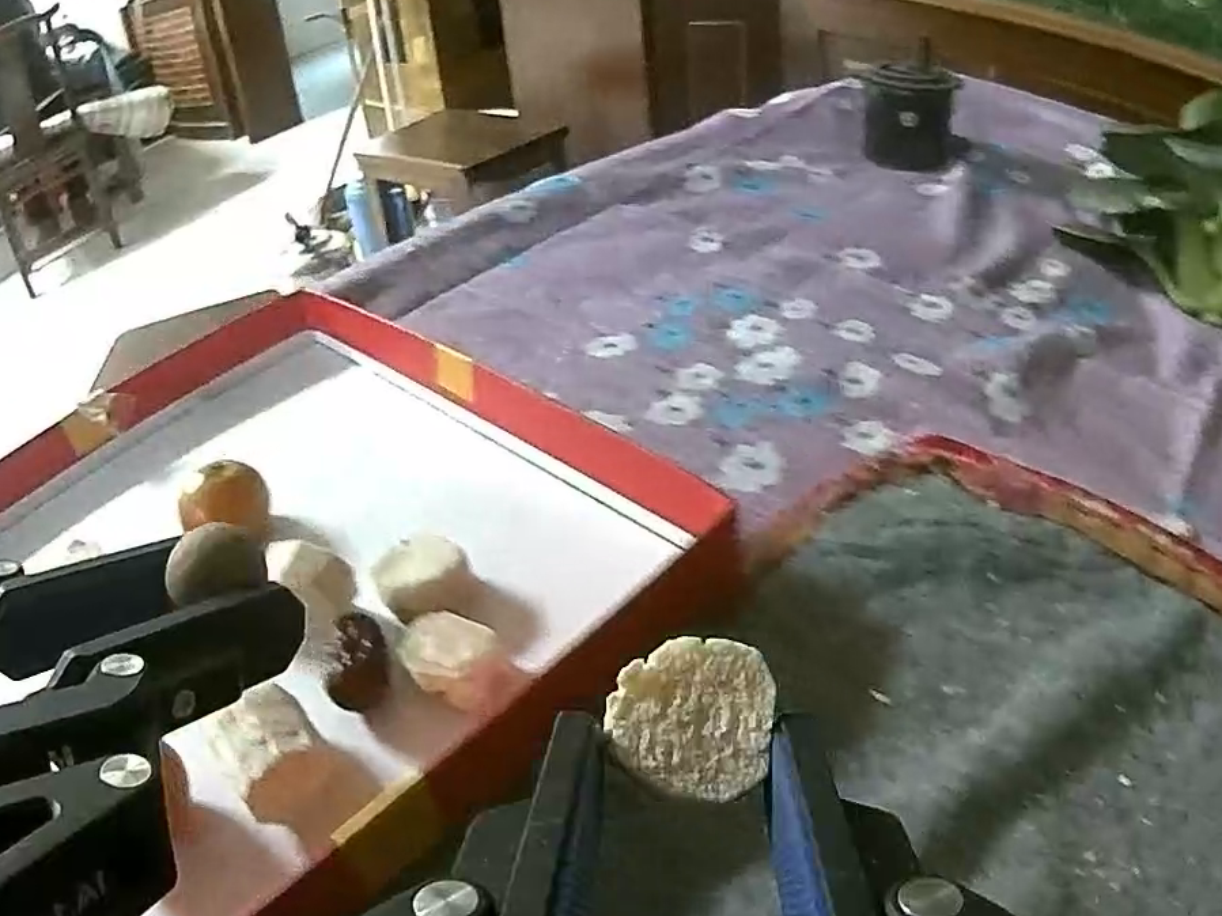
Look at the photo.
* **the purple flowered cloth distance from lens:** 0.375 metres.
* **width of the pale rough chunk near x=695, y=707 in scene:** 0.024 metres.
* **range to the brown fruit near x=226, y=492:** 0.247 metres.
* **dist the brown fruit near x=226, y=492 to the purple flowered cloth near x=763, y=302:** 0.246 metres.
